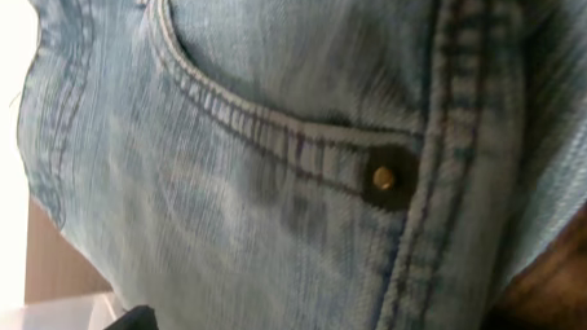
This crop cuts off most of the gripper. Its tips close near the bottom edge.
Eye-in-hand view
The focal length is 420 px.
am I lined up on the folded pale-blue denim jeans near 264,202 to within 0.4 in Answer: no
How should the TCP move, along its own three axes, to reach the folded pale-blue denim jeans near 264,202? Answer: left: 0.2 in; up: 0.9 in; forward: 0.6 in
